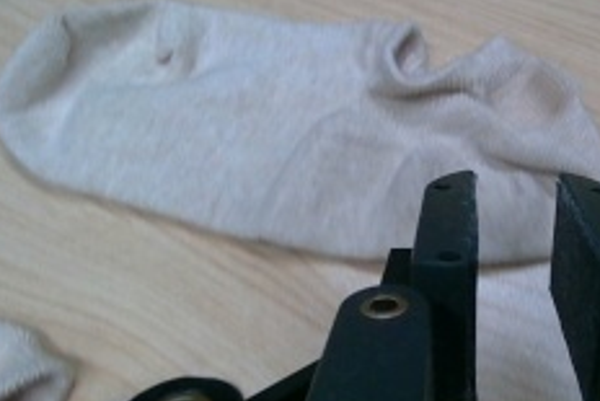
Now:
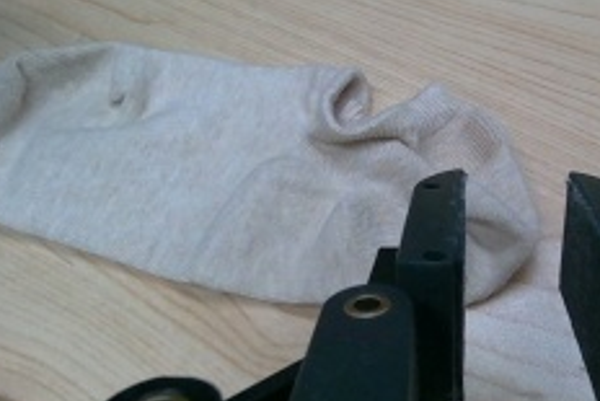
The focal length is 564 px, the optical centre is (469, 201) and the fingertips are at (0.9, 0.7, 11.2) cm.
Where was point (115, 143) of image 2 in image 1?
[167, 100]
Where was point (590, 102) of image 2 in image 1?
out of view
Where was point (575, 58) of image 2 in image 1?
out of view
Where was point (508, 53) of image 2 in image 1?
[563, 8]
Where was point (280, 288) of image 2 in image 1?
[352, 243]
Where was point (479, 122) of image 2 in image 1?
[548, 74]
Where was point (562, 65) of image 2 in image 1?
out of view
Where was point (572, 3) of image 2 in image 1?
out of view
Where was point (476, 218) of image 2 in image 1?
[555, 170]
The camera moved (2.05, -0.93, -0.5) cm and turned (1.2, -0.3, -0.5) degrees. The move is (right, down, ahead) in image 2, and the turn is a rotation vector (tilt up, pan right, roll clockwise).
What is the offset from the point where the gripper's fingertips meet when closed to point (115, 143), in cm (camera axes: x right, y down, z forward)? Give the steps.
Same point in image 1: (167, 100)
Lens distortion: small
With the camera's turn undone = (167, 100) rotated by (-1.2, 0.3, 0.5) degrees = (173, 110)
Shift in x = 173 − 115 = 58 px
Pixels from centre = 173 − 469 = -296 px
Depth = (focal length × move right − pixels from centre × move ahead) / shift = (564 × 2.05 − (-296) × (-0.5)) / 58 = (1156.2 − 148) / 58 = 1008.2 / 58 = 17.4 cm
Right of the camera = (x − centre x) × depth / focal length = (115 − 469) × 17.4 / 564 = -10.9 cm
Down from the camera = (y − centre y) × depth / focal length = (143 − 201) × 17.4 / 564 = -1.8 cm
From the fingertips = (right, down, depth) − fingertips = (-10.9, -1.8, 17.4) − (0.9, 0.7, 11.2) = (-11.8, -2.5, 6.2) cm
Would closing now pinch that exact spot? no
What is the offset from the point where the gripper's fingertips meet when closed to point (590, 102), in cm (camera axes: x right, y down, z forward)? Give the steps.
Same point in image 1: out of view, so can't triangulate
Depth ≈ 18.7 cm
Right of the camera = (x − centre x) × depth / focal length = (590 − 469) × 18.7 / 564 = 4.0 cm
Down from the camera = (y − centre y) × depth / focal length = (102 − 201) × 18.7 / 564 = -3.3 cm
From the fingertips = (right, down, depth) − fingertips = (4.0, -3.3, 18.7) − (0.9, 0.7, 11.2) = (3.1, -4.0, 7.5) cm
Would closing now pinch that exact spot? no
